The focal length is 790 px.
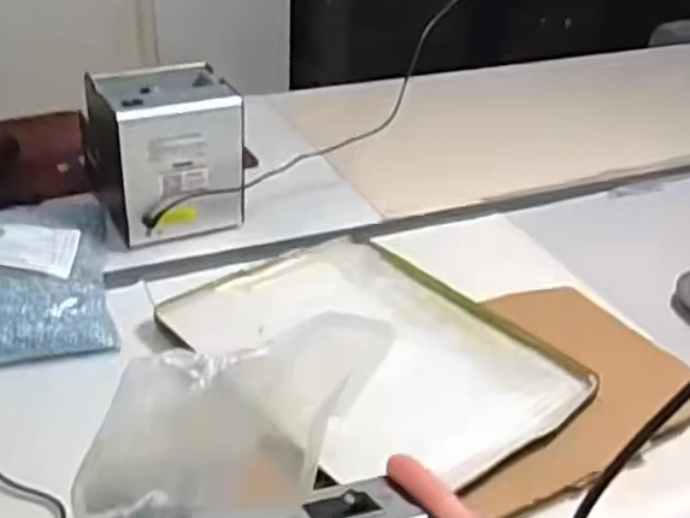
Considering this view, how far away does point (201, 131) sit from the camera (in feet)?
2.42

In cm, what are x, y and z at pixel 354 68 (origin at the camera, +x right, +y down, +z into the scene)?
(2.6, -51.5, 212.7)

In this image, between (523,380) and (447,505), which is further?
(523,380)

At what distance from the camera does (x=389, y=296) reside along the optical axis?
0.71 meters

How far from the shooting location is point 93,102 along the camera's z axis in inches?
30.34

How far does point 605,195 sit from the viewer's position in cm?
93.8

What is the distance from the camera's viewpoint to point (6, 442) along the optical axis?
1.910 ft

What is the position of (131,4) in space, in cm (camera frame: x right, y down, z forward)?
(-58.6, -70.1, 213.8)

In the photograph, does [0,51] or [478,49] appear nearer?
[0,51]

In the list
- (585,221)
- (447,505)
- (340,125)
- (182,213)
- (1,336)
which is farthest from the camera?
(340,125)

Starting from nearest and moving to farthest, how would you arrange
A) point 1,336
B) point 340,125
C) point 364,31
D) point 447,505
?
1. point 447,505
2. point 1,336
3. point 340,125
4. point 364,31

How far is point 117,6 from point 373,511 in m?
2.15

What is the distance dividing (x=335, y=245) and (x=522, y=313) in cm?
19.4

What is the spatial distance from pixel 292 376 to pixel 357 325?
43 millimetres

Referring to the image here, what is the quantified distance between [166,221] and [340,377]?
1.332 ft

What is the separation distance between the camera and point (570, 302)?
0.75m

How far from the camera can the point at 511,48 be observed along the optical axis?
2.25 metres

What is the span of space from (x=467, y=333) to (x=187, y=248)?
293 millimetres

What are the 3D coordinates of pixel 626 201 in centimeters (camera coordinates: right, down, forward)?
(32.1, -6.5, 91.8)

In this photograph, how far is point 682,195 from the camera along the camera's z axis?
0.92 metres

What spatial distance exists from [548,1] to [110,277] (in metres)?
1.89

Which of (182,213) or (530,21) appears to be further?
(530,21)

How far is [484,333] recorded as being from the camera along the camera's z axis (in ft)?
2.21
